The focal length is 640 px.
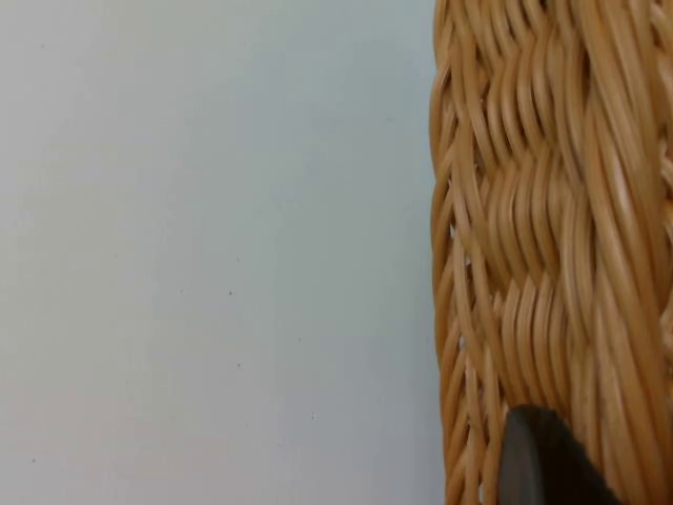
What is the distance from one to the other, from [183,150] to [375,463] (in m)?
0.170

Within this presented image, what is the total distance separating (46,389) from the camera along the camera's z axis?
9.43 inches

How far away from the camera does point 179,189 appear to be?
0.281 m

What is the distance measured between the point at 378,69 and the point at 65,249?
192 millimetres

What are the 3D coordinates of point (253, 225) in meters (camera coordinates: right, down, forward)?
(-0.040, -0.018, 0.296)

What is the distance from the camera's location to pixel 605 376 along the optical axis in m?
0.096

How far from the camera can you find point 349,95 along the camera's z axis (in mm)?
340

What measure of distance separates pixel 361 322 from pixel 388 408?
4.4 cm

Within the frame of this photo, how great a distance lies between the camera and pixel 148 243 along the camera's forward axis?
0.883 feet

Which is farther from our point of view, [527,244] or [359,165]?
[359,165]

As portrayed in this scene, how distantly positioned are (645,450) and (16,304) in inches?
8.65

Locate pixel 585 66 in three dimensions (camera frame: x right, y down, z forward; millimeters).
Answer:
(41, -33, 109)

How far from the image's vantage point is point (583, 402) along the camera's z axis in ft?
0.325

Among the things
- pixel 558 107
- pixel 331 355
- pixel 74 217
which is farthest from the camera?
pixel 331 355

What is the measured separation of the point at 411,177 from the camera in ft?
1.159

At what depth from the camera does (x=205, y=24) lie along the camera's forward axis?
0.302 meters

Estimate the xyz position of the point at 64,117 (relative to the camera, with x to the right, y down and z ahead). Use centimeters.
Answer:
(-11.0, -5.9, 26.1)

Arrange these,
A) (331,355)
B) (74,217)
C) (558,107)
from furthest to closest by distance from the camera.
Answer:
(331,355)
(74,217)
(558,107)

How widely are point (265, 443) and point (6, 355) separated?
109 millimetres

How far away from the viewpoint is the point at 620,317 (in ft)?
0.318

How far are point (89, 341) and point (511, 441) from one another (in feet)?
0.614

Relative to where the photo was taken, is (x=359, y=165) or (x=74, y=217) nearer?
(x=74, y=217)

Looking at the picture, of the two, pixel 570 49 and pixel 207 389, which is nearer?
pixel 570 49
